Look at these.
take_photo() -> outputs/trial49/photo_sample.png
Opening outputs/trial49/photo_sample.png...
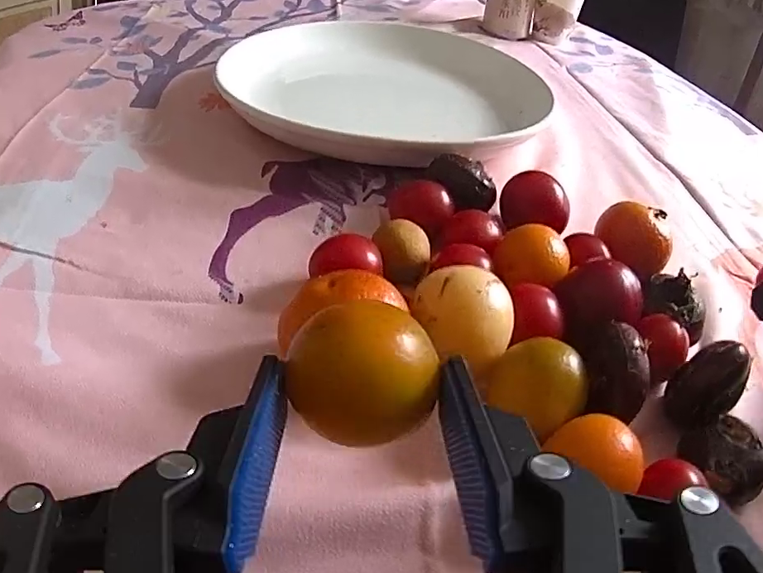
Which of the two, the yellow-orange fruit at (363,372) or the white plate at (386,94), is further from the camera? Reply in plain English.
The white plate, by depth.
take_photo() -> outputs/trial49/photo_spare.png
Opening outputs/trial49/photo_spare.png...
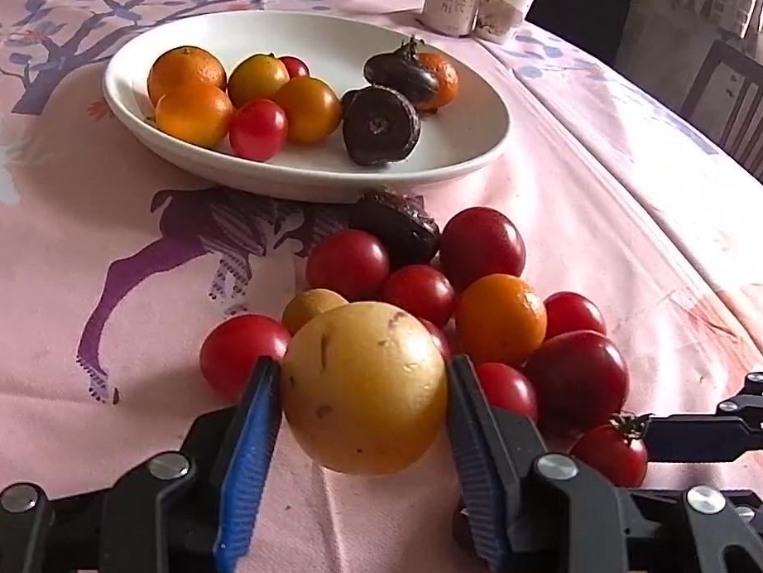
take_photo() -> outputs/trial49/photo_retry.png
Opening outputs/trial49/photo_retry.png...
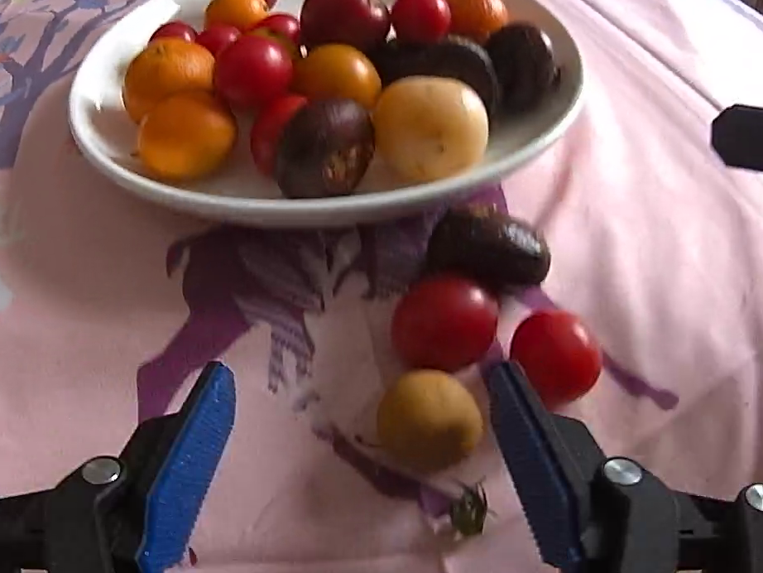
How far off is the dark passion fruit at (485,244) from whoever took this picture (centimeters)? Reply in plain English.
The depth is 15.0 centimeters.
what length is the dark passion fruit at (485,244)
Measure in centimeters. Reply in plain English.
4.0 centimeters.
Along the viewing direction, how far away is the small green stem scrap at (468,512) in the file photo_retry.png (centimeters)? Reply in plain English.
It's roughly 12.5 centimeters from the lens.
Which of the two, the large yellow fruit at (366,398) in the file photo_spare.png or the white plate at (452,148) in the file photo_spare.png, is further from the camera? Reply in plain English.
The white plate is further.
